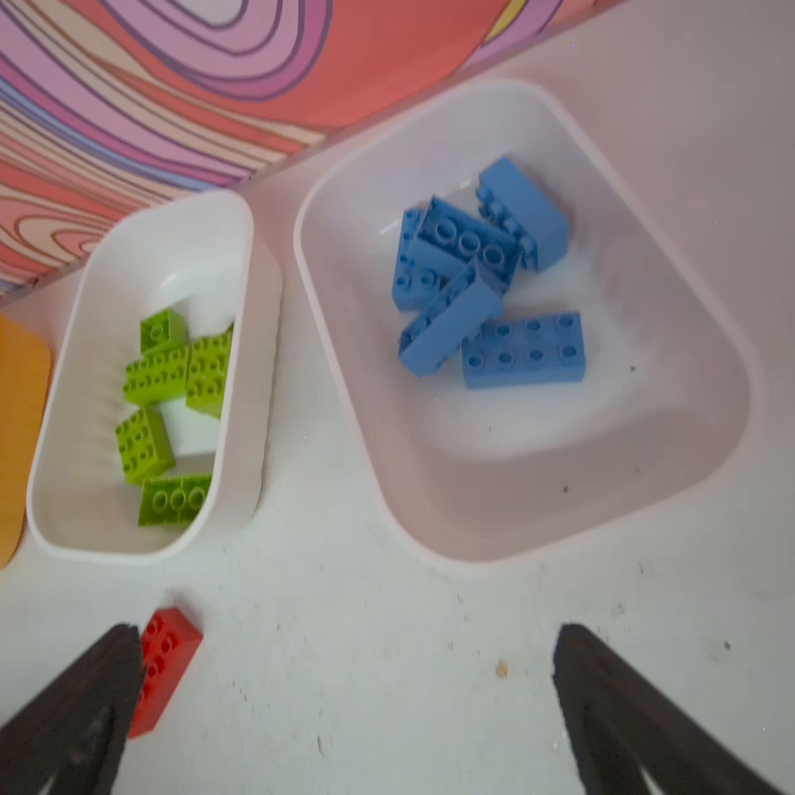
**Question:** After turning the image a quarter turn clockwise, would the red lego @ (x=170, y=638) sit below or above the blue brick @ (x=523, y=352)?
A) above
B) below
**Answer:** A

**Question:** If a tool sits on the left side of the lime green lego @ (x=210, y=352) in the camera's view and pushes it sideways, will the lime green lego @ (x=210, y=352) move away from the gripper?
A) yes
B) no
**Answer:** B

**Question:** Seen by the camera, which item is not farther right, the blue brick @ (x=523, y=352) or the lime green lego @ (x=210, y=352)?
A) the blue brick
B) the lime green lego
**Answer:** B

